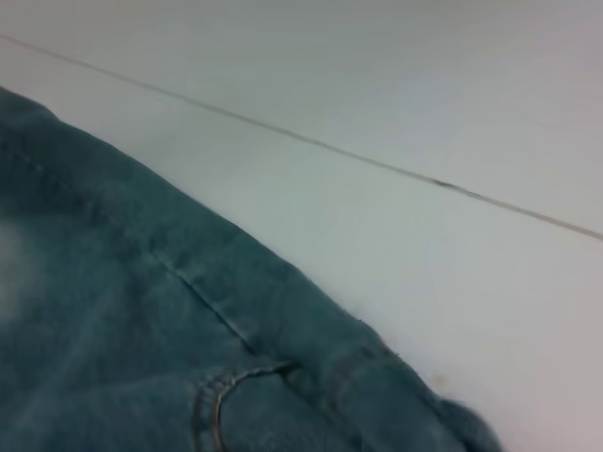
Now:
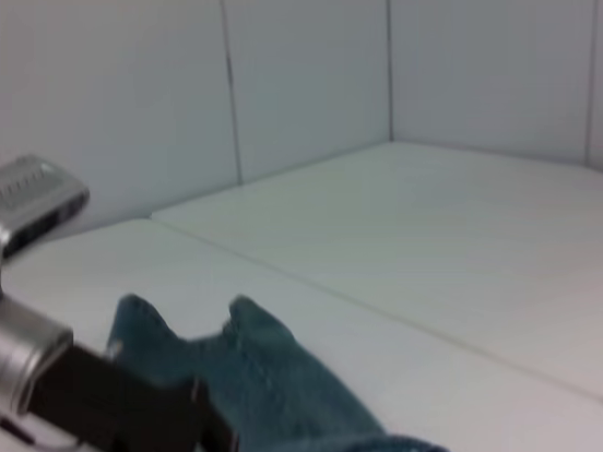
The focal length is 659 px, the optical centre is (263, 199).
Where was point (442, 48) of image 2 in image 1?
out of view
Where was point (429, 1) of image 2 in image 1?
out of view
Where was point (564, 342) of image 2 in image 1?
[395, 125]
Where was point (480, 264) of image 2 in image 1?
[317, 44]
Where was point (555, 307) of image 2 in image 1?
[390, 86]
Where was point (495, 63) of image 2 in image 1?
out of view
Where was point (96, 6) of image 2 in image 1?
out of view
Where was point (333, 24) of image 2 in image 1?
out of view
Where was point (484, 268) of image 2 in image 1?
[321, 47]
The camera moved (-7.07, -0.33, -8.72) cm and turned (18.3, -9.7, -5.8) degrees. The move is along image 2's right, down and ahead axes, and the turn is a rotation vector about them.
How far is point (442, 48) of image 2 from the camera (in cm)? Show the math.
Same point in image 1: out of view, so can't triangulate
Depth ≈ 118.4 cm
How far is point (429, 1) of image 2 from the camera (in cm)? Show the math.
Same point in image 1: out of view, so can't triangulate
Depth ≈ 117.8 cm
